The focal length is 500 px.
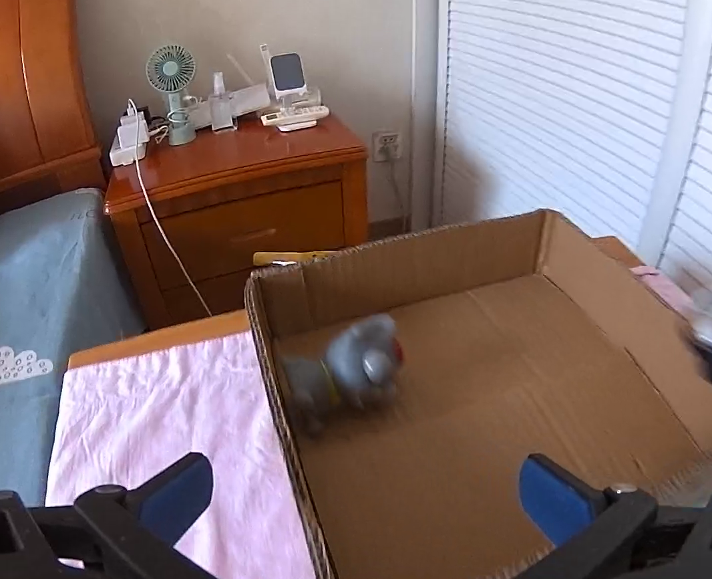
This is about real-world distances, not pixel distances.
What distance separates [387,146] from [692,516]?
133.6 centimetres

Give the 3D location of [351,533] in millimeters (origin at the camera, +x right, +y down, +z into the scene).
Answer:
(-3, 126, 238)

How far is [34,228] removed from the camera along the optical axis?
2.485ft

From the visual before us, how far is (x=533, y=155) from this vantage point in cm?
94.4

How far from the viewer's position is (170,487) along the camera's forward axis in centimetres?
11.1

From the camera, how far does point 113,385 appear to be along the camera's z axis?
0.351m

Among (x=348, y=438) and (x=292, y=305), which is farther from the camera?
(x=292, y=305)

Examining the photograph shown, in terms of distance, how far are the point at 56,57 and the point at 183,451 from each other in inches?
33.46

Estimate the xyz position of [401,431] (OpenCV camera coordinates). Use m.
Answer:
(0.027, 0.085, 0.292)

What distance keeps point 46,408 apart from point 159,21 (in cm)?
87.9

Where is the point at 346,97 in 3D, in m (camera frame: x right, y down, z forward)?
(-0.024, -0.493, 1.214)

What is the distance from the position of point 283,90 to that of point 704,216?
77.9 centimetres

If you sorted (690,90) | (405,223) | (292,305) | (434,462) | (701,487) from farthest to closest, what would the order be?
(405,223)
(690,90)
(292,305)
(434,462)
(701,487)

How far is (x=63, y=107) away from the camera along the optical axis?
80.2cm

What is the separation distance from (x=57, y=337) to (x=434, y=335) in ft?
1.524

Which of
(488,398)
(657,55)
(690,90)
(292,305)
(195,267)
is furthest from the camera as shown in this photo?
(195,267)

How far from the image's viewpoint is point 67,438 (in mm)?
307

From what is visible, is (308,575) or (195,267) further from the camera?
(195,267)

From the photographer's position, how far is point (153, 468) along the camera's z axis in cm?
29.1

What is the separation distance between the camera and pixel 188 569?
0.064 m

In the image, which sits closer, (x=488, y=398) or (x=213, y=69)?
(x=488, y=398)

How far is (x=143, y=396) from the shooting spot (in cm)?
34.1

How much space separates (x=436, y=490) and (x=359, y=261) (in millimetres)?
171
